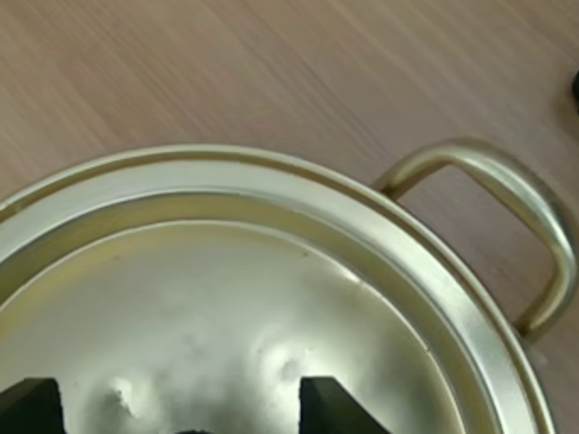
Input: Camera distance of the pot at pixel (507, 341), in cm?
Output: ~16.1 cm
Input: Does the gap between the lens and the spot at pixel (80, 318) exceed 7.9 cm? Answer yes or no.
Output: Yes
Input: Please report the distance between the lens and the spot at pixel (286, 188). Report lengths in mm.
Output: ~172 mm
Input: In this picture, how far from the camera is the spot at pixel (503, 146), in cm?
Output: ~25.9 cm
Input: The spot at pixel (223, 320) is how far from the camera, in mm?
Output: ~165 mm
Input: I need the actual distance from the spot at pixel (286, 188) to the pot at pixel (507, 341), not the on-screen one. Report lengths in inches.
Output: ~2.6 in
